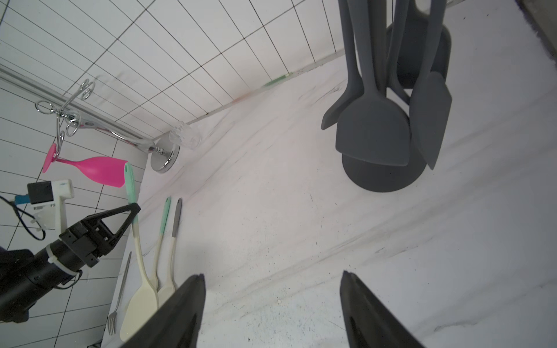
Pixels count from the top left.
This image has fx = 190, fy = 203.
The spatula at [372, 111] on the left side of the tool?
no
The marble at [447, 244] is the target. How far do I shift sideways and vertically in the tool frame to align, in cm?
25.7 cm right, then 12.5 cm down
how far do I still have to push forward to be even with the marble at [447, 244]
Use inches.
5.9 in
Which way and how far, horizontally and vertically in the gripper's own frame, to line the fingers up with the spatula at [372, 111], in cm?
11.7 cm right, then 4.7 cm up
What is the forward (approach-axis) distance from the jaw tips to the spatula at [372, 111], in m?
0.172 m
